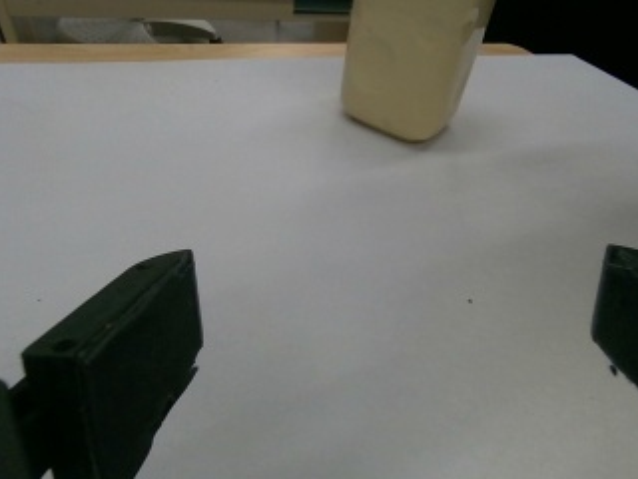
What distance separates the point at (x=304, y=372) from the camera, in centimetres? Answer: 17.8 centimetres from the camera.
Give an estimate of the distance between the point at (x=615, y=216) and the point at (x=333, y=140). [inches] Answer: ~8.2 inches
